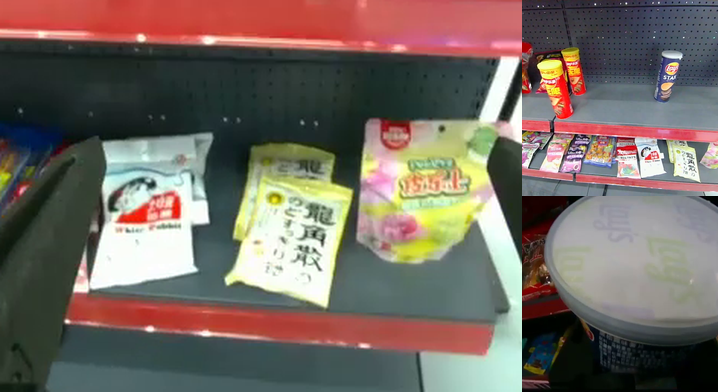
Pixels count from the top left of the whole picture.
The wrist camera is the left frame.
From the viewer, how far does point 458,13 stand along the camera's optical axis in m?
0.311

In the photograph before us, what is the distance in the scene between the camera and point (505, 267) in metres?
1.255

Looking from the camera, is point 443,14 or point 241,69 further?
point 241,69

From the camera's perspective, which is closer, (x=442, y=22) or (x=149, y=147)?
(x=442, y=22)

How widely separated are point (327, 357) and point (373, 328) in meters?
0.424

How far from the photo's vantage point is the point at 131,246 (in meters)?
0.657

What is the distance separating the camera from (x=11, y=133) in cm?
80.2

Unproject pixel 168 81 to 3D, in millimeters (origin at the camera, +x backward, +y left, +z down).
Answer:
(-746, 137, -171)

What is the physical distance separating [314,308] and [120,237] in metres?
0.266

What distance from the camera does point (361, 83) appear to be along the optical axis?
0.722 meters

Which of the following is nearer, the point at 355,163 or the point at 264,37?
the point at 264,37

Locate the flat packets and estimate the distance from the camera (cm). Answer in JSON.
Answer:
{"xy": [294, 228], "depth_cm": 67.2}

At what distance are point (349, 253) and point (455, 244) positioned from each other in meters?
0.152

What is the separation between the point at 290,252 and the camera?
0.647 metres

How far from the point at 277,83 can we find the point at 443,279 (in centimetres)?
35.4

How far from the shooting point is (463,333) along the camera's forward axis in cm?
61.6

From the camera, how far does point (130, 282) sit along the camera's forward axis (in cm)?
64.0

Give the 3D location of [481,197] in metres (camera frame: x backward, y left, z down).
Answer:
(-0.600, -0.265, 0.002)
